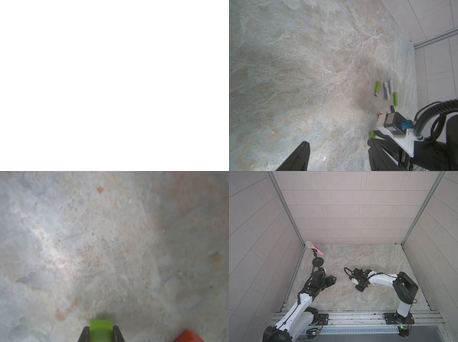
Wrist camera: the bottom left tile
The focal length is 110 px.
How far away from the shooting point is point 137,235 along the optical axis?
0.082m

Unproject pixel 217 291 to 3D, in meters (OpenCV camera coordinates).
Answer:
(0.079, 0.026, 0.098)

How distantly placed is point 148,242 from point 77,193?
5.5cm

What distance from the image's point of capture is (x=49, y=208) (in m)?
0.072

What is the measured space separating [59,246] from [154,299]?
0.083 metres

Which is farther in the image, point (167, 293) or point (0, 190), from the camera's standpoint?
point (167, 293)

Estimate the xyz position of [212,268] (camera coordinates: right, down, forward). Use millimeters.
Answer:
(70, 8, 93)

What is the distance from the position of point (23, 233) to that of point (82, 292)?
5.8cm

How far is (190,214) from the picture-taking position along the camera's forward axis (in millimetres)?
82

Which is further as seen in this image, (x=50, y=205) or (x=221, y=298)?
(x=221, y=298)

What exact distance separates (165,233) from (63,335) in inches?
4.62

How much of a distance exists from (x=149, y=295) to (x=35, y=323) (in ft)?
0.338

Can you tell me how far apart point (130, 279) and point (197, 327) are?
2.92 inches

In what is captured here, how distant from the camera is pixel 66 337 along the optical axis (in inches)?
3.88

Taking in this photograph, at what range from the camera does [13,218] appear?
71 mm

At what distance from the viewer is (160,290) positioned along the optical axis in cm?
9.4

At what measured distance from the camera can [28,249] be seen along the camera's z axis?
3.03 inches

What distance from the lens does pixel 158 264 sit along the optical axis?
0.291 feet

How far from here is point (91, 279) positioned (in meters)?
0.087

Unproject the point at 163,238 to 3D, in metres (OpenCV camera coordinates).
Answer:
(0.032, -0.011, 0.084)
